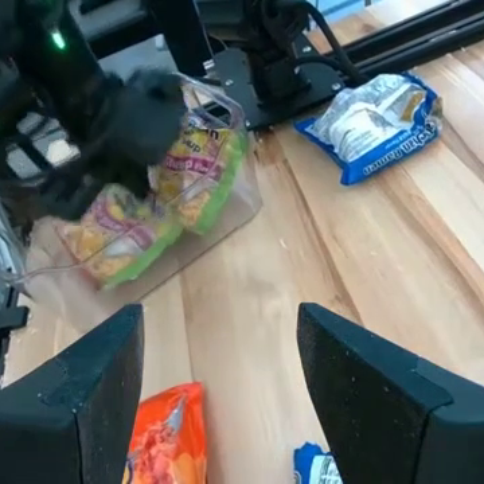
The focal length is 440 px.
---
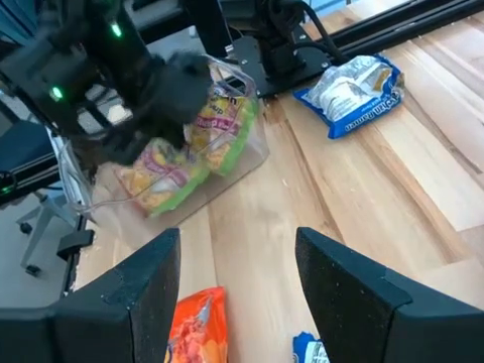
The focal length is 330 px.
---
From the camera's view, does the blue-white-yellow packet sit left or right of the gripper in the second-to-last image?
right
